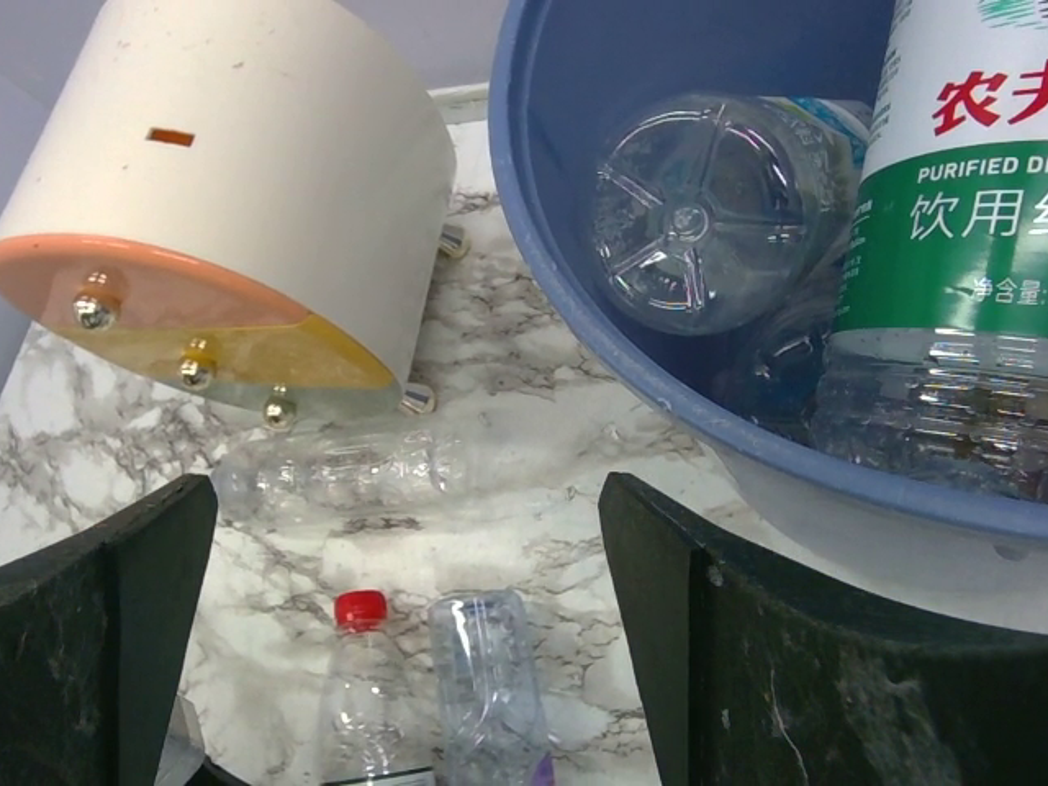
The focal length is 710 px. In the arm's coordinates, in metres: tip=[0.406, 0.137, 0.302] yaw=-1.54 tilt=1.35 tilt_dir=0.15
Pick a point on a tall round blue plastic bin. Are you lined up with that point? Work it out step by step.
Tall round blue plastic bin: pixel (601, 56)
Spot straight below the gripper: (667, 634)
Error right in the image ≈ 0.048 m, ignoring height (the point only appears left of the landing spot because of the viewpoint)
Error up in the image ≈ 0.144 m
Image right, in the arm's axes = (cos(yaw), sin(yaw)) = (cos(-1.54), sin(-1.54)) = (0.031, -1.000)
Image up, in the arm's axes = (-sin(yaw), cos(yaw)) = (1.000, 0.031)
Move = error right * image right + error up * image up = 0.048 * (0.031, -1.000) + 0.144 * (1.000, 0.031) = (0.145, -0.044) m
Target = tip + move = (0.406, 0.137) + (0.145, -0.044) = (0.551, 0.093) m
Distance to move = sqrt(0.145^2 + (-0.044)^2) = 0.152 m
Lined up (within 0.02 m)? 0.152 >= 0.02, so no
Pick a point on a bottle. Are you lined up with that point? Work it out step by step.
Bottle: pixel (480, 639)
Spot straight below the gripper: (667, 634)
Error right in the image ≈ -0.108 m
Error up in the image ≈ 0.003 m
Image right, in the arm's axes = (cos(yaw), sin(yaw)) = (cos(-1.54), sin(-1.54)) = (0.031, -1.000)
Image up, in the arm's axes = (-sin(yaw), cos(yaw)) = (1.000, 0.031)
Move = error right * image right + error up * image up = -0.108 * (0.031, -1.000) + 0.003 * (1.000, 0.031) = (0.000, 0.108) m
Target = tip + move = (0.406, 0.137) + (0.000, 0.108) = (0.406, 0.245) m
Distance to move = sqrt(0.000^2 + 0.108^2) = 0.108 m
Lined up (within 0.02 m)? 0.108 >= 0.02, so no
